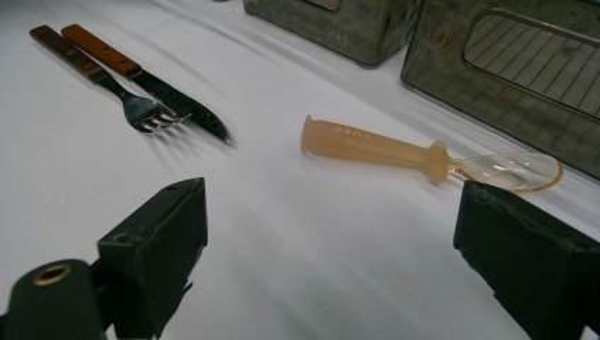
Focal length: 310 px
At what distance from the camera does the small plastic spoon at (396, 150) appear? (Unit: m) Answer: 0.167 meters.
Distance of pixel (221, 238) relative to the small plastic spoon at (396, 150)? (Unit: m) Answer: 0.101 meters.
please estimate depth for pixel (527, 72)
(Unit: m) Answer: 0.205 meters.
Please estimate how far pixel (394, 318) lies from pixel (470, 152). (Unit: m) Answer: 0.107 meters.
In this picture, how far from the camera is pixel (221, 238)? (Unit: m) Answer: 0.144 meters.
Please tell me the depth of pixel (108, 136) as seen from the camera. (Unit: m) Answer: 0.187 meters.
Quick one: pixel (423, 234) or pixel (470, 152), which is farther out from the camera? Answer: Pixel (470, 152).
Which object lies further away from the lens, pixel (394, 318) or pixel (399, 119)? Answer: Pixel (399, 119).
